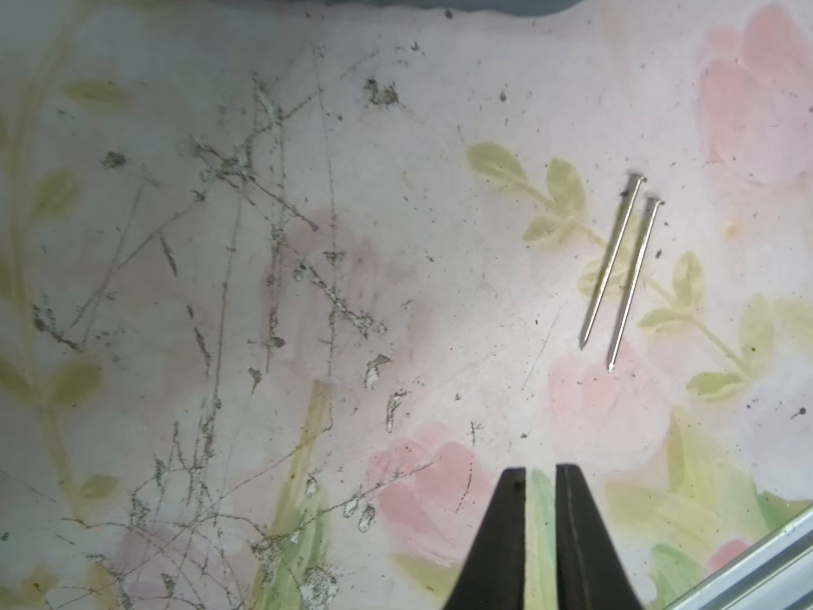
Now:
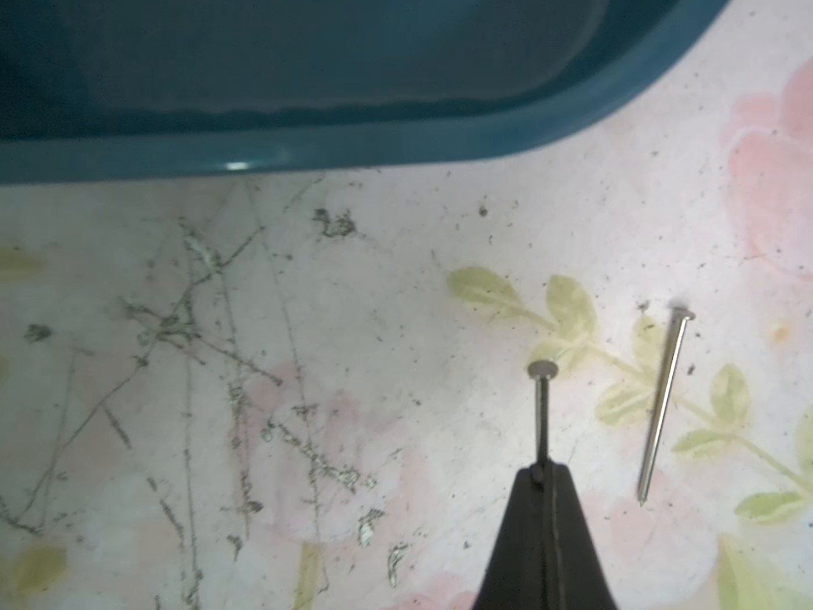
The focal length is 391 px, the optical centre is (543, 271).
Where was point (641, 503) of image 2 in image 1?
[609, 370]
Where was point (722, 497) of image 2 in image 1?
[677, 373]
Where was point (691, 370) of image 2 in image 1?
[658, 254]
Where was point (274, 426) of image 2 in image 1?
[305, 268]
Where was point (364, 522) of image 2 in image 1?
[372, 366]
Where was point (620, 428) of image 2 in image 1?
[596, 300]
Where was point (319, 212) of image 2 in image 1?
[370, 82]
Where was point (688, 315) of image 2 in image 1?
[659, 203]
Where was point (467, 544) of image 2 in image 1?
[458, 396]
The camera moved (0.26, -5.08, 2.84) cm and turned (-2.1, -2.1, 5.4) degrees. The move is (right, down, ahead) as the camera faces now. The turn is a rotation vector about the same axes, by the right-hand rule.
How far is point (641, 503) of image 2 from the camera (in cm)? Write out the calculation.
Same point in image 1: (609, 370)
Lens distortion: small, but non-square pixels can throw off triangulation
Depth ≈ 15.0 cm
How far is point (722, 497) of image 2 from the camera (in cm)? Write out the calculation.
Same point in image 1: (677, 373)
Lens distortion: small, but non-square pixels can throw off triangulation
Depth ≈ 15.1 cm
